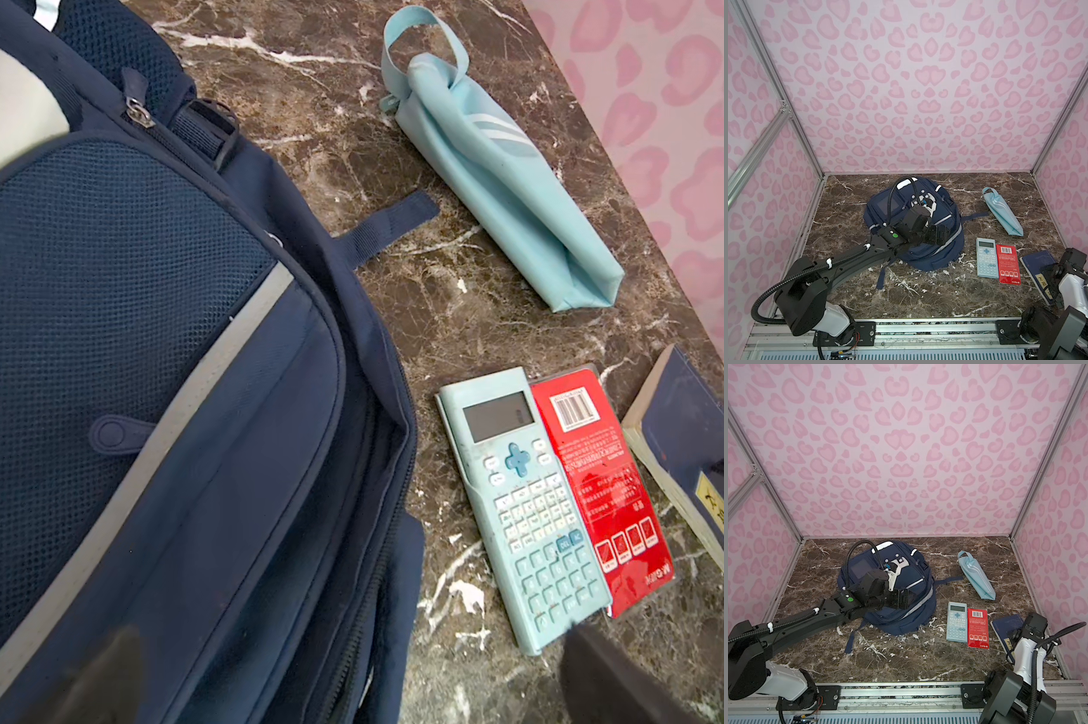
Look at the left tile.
Input: how far forward must the claw go to be level with the glossy red pack at 604,487
(A) 22.2 cm
(B) 45.3 cm
(C) 189.5 cm
(D) 92.7 cm
Output: (A)
Input: Advance the TCP 11 cm along its approach direction: would it remain short of the pale blue calculator at 523,501?
(A) Yes
(B) No
Output: (A)
Input: Tell me how far the end effector's fingertips are from the light blue pouch at 501,173.
(A) 59.6 cm
(B) 103.8 cm
(C) 34.2 cm
Output: (C)
Input: How far across, left or right, is the glossy red pack at 604,487 from the jaws?
(A) 19.7 cm right
(B) 19.7 cm left
Output: (A)
Input: How much lateral travel brings the tool tip in line with the pale blue calculator at 523,501?
(A) 11.8 cm right
(B) 11.8 cm left
Output: (A)
